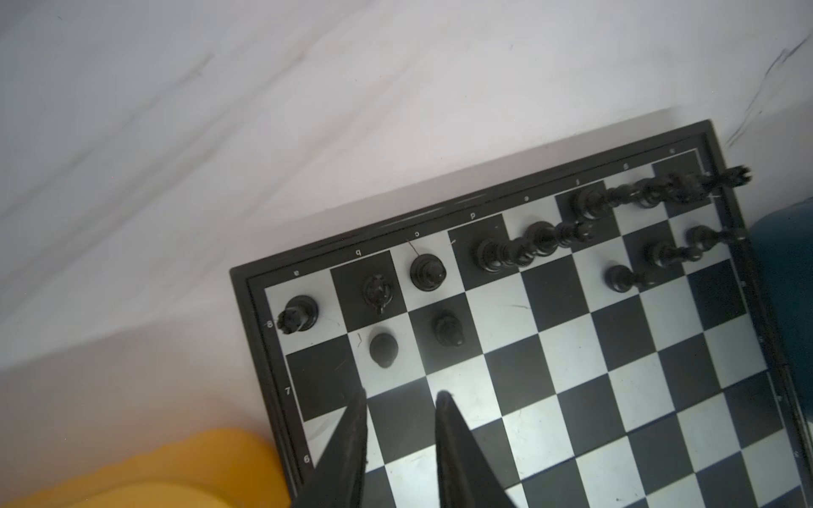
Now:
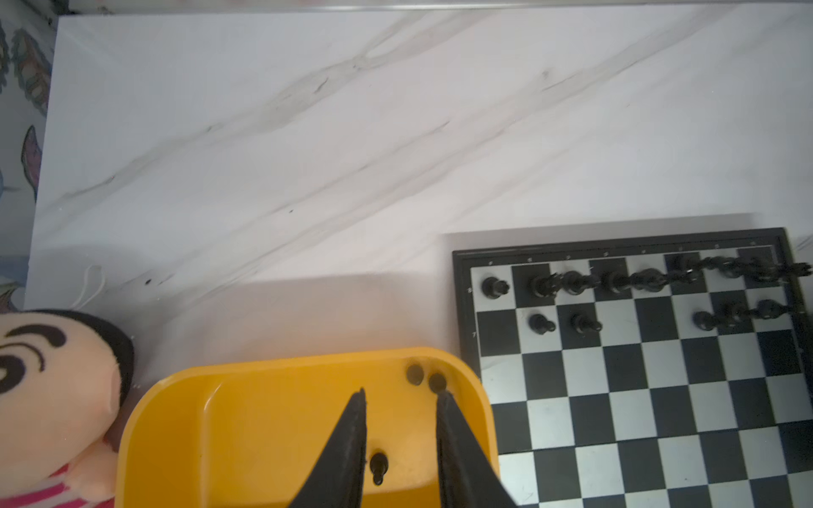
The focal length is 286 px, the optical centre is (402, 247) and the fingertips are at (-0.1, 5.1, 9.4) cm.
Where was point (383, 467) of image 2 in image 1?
out of view
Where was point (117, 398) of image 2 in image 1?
out of view
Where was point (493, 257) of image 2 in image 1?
[295, 263]
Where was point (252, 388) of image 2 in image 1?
out of view
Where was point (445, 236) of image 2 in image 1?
[238, 242]
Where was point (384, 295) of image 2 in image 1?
[155, 354]
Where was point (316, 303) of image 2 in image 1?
[46, 397]
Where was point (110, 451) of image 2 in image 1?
out of view
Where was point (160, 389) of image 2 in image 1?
out of view
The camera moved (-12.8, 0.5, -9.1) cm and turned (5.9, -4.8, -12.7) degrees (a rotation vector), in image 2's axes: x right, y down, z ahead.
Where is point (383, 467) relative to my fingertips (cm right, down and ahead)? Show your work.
Match in image 1: out of view, so can't triangulate
Estimated depth ≈ 23.5 cm
Right of the camera ≈ -1.5 cm
Down from the camera ≈ 17.0 cm
Offset = (right, down, depth) − fingertips = (-1.5, 17.0, 23.5) − (-0.1, 5.1, 9.4) = (-1.4, 11.9, 14.1) cm
Between the fingers? no
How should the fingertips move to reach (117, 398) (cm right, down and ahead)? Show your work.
Match in image 1: out of view, so can't triangulate
Estimated depth ≈ 20.6 cm
Right of the camera ≈ -20.6 cm
Down from the camera ≈ 10.3 cm
Offset = (right, down, depth) − fingertips = (-20.6, 10.3, 20.6) − (-0.1, 5.1, 9.4) = (-20.5, 5.2, 11.2) cm
Between the fingers? no
